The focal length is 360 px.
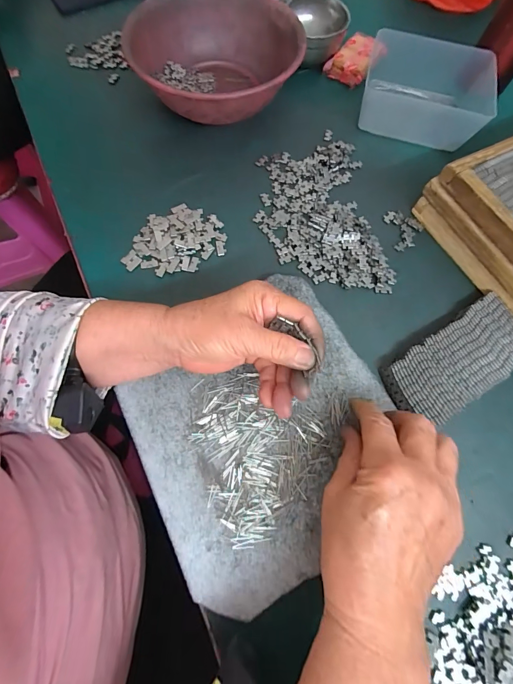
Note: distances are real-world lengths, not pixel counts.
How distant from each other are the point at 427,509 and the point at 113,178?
43.8 centimetres

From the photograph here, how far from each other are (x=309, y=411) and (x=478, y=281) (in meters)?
0.23

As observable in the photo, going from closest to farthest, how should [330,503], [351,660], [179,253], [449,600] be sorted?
[351,660]
[330,503]
[449,600]
[179,253]

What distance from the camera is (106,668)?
12.25 inches

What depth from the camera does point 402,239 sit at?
390 millimetres

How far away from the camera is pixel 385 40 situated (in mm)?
424

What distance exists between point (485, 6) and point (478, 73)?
0.25m

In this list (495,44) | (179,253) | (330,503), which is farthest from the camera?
(495,44)

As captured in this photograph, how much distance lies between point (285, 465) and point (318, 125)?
1.335 feet

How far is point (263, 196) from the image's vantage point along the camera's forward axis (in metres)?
0.40

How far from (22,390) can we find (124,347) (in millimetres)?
79

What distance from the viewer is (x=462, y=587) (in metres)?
0.31

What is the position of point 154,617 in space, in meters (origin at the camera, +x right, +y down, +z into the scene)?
(-0.117, 0.297, 0.466)

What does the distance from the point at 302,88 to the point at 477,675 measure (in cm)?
62.0

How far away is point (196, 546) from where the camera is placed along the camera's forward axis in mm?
297

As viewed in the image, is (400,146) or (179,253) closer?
(179,253)

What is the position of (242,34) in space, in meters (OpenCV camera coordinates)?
(-0.021, -0.441, 0.434)

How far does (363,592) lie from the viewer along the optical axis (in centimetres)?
22.8

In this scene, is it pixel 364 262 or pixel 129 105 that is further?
pixel 129 105

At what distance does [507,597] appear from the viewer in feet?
1.01

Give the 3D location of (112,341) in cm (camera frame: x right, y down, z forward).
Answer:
(-11.4, -0.5, 28.2)

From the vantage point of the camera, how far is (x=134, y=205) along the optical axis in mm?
385

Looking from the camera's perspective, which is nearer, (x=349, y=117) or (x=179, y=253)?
(x=179, y=253)
